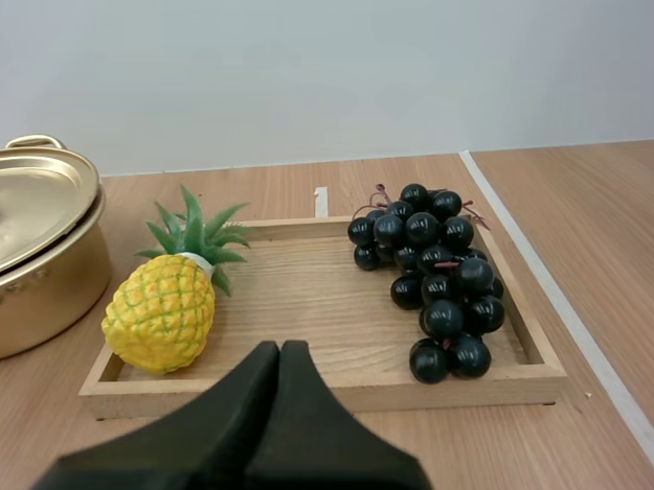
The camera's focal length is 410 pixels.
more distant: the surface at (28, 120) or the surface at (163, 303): surface at (28, 120)
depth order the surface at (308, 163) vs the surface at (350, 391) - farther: surface at (308, 163)
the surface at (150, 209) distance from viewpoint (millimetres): 413
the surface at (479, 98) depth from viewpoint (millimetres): 429
